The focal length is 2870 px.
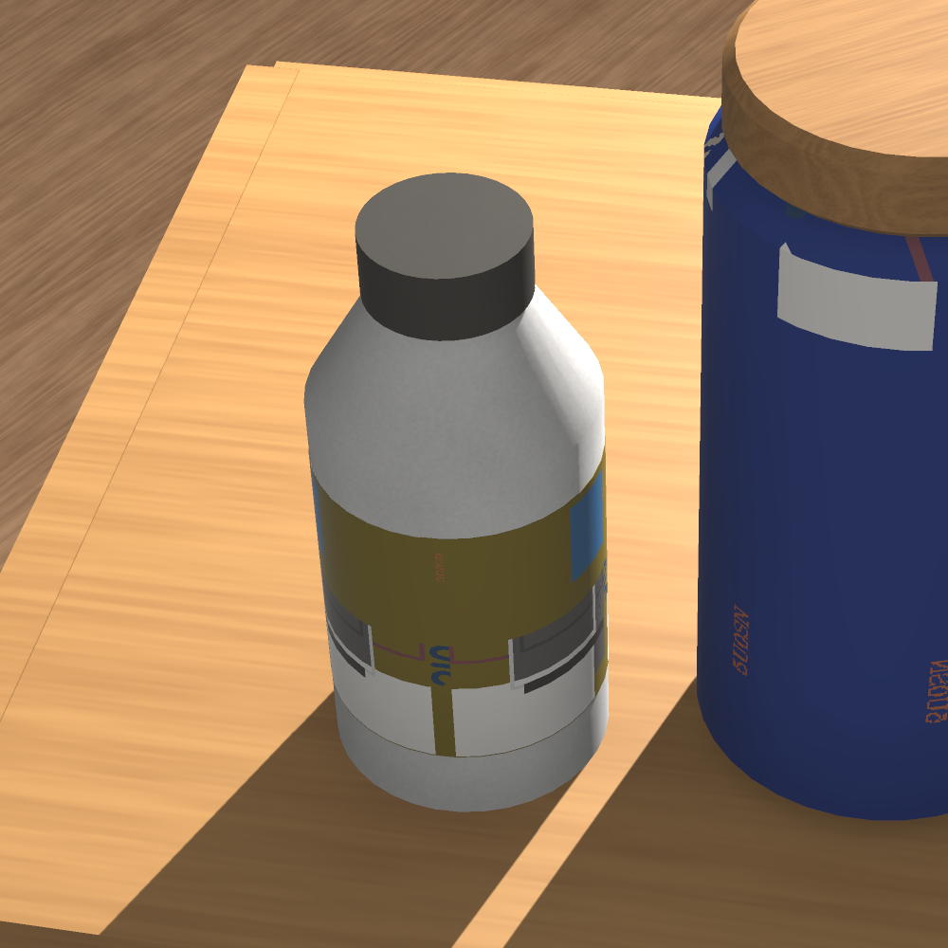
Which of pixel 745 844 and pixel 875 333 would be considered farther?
pixel 745 844

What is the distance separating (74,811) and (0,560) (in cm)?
202.5

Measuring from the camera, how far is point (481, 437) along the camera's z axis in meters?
0.484

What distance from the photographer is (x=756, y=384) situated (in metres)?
0.473

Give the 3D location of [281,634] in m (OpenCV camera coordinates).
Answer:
(-0.039, 0.032, 0.577)

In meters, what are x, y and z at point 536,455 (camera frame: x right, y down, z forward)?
(0.011, -0.003, 0.488)

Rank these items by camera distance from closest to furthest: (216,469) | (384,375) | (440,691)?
(384,375), (440,691), (216,469)

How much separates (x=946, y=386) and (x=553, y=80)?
104.31 inches

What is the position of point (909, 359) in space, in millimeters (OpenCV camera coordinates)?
(69, -18, 454)

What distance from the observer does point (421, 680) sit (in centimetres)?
51.7

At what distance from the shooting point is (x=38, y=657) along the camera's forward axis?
575mm

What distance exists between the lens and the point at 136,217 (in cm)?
291.8

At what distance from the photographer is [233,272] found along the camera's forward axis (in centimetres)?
66.8

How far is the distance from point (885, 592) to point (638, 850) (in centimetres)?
7.6

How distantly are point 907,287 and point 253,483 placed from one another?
20.5 cm

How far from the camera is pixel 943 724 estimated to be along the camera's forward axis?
1.671 ft

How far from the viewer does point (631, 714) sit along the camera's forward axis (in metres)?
0.556

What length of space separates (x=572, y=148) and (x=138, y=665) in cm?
19.6

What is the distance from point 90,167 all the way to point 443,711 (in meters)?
2.524

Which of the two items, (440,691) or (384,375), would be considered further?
(440,691)

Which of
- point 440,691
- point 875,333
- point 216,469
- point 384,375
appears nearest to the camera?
point 875,333

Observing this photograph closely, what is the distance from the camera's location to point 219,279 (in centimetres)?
66.6
